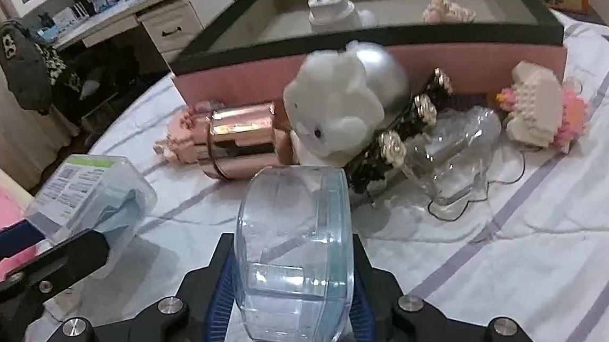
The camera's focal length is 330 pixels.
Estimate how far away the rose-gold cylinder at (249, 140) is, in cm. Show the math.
Real size ≈ 5.5 cm
Endpoints: (196, 151), (287, 133)
Apparent size = √((287 − 196)² + (151 − 133)²) = 93 px
Depth = focal length × real size / apparent size = 330 × 5.5 / 93 = 19.5 cm
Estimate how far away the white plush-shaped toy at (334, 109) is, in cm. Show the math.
Real size ≈ 5.2 cm
Endpoints: (321, 51), (346, 161)
Apparent size = √((346 − 321)² + (161 − 51)²) = 113 px
Depth = focal length × real size / apparent size = 330 × 5.2 / 113 = 15.2 cm
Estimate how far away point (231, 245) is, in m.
0.103
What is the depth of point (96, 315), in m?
0.156
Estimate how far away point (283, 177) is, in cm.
11.9
